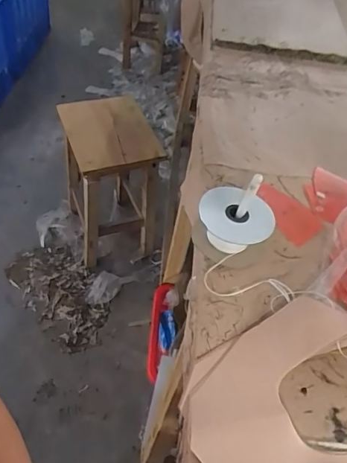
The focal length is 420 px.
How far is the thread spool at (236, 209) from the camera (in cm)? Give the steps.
Edge pixels: (206, 235), (273, 212)
True span ≈ 8.6 cm
Apparent span = √((273 - 206)² + (235 - 212)²) = 71 px
Distance from the camera = focal length · true span / apparent span = 420 · 8.6 / 71 = 50.9 cm
